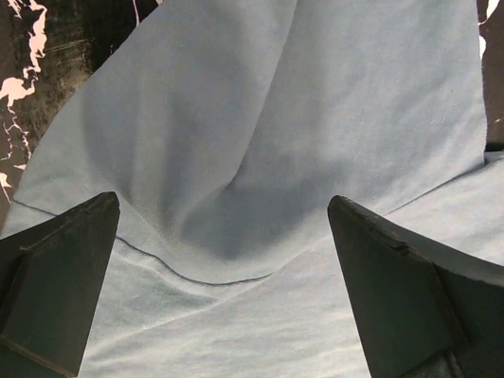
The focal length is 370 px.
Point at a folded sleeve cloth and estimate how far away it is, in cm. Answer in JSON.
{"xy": [303, 65], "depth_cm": 15.3}
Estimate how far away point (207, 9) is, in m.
0.135
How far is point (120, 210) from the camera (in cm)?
16.4
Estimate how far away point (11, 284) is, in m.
0.077
